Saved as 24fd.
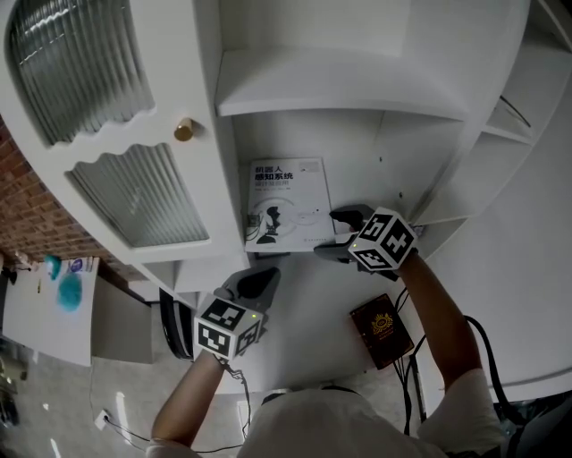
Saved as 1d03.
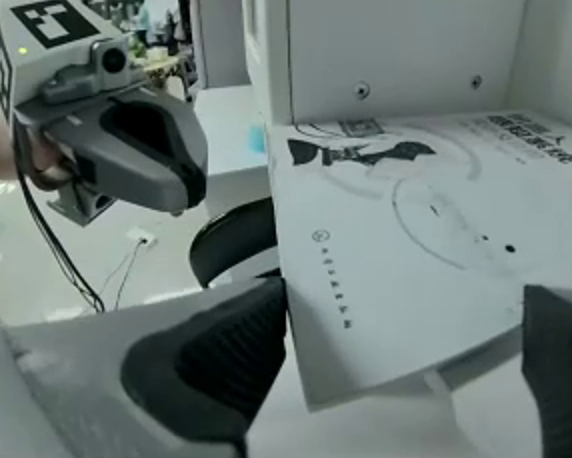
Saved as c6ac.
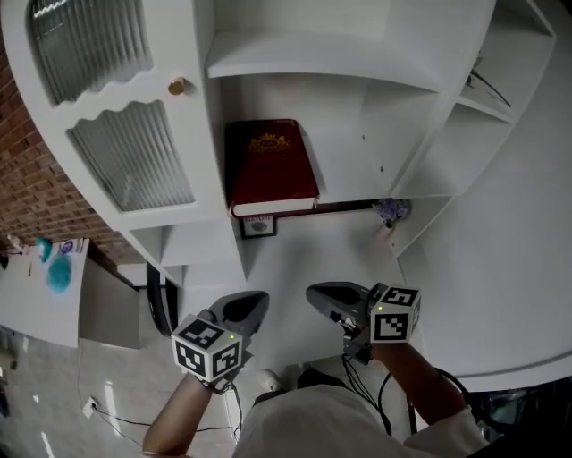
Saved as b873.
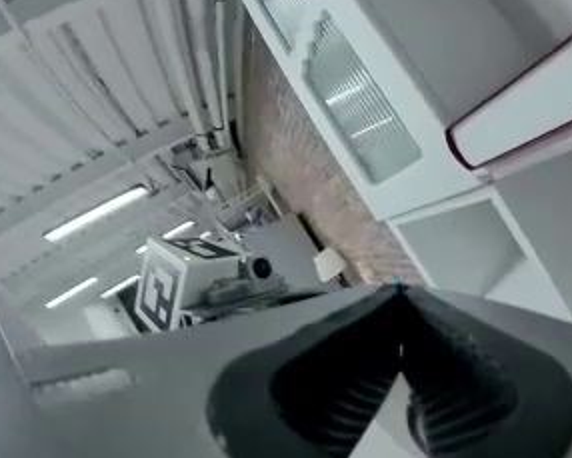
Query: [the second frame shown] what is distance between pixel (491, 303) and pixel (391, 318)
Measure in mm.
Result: 35
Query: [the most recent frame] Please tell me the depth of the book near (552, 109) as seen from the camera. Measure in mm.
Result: 140
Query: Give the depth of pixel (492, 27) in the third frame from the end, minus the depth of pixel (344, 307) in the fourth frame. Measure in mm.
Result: 87
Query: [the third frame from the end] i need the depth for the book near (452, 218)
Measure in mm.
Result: 110
